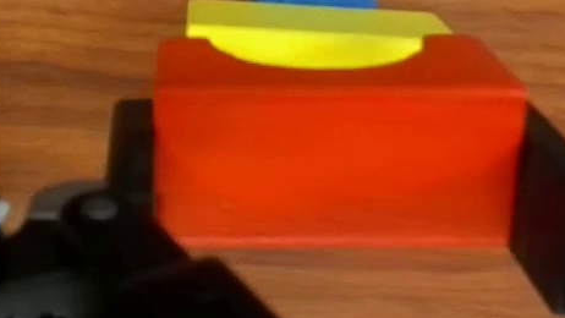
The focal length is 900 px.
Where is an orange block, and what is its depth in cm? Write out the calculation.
Pixel: (338, 165)
Opposite edges: (340, 69), (340, 247)
Size in the image = 247 - 69 = 178 px
Physical size ~ 3.2 cm
Depth = focal length * physical size / size in the image = 900 * 3.2 / 178 = 16.2 cm
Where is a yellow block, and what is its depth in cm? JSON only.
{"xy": [317, 32], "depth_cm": 17.9}
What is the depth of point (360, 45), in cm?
17.6
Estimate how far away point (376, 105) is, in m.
0.155
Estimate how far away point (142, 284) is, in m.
0.097
